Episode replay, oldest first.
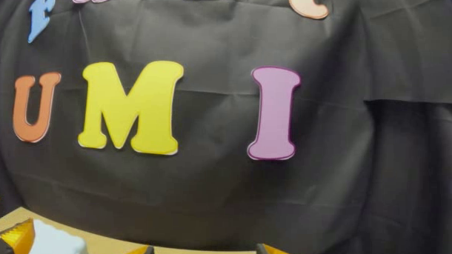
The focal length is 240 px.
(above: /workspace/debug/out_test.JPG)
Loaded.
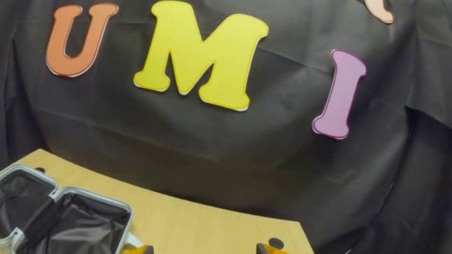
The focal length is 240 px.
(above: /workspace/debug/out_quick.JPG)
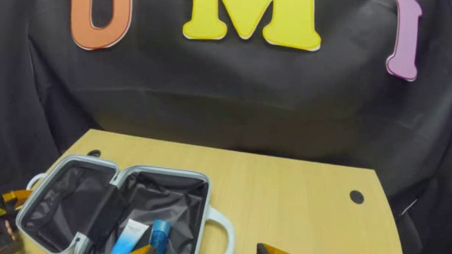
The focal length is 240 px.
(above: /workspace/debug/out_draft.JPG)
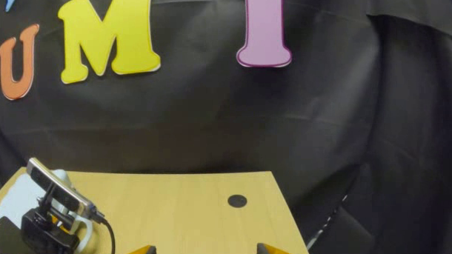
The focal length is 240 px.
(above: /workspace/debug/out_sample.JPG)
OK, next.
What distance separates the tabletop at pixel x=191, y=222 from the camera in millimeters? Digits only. 541
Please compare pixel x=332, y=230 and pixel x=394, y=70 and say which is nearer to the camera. pixel x=394, y=70
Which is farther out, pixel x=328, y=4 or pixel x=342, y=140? pixel x=342, y=140
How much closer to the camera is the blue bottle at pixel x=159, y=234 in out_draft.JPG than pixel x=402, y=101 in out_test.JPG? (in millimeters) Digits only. 307
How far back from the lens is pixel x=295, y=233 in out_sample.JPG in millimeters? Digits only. 502
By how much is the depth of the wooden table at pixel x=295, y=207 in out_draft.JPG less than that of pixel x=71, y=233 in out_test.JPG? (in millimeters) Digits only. 125
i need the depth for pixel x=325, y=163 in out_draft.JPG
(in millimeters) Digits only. 706
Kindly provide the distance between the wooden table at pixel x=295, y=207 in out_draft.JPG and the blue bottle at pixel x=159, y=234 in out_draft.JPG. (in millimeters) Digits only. 340
